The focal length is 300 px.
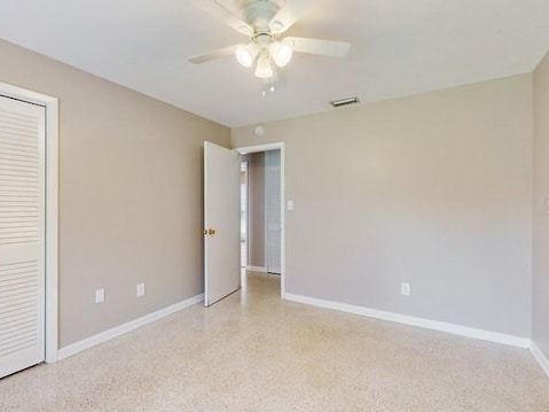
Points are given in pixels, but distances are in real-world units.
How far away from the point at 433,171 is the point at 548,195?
0.85 metres

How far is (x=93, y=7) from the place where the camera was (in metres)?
1.60

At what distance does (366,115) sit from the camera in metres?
3.18

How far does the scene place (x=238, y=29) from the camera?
1510 millimetres

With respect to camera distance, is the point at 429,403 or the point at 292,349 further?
the point at 292,349

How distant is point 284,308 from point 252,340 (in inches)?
34.2

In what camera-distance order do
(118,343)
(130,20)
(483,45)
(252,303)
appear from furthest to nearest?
(252,303)
(118,343)
(483,45)
(130,20)

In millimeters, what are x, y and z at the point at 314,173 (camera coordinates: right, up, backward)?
(466, 376, -3492)

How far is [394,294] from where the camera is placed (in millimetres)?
3014

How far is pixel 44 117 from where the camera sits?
7.06ft

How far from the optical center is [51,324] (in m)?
2.17

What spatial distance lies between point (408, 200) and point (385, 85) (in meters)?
1.10

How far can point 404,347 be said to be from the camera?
2.47 m

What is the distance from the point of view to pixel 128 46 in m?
2.01

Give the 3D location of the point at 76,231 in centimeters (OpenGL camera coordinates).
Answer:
(-159, -20, -233)

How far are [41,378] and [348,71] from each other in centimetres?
317

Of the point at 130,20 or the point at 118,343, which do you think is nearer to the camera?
the point at 130,20

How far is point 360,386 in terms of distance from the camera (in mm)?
1937

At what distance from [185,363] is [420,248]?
7.57 ft

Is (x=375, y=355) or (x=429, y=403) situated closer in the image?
(x=429, y=403)

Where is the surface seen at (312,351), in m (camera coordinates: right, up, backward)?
(0.30, -1.16, -2.38)

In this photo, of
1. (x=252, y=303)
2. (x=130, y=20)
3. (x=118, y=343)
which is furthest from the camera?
(x=252, y=303)

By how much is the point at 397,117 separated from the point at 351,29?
1.40 m
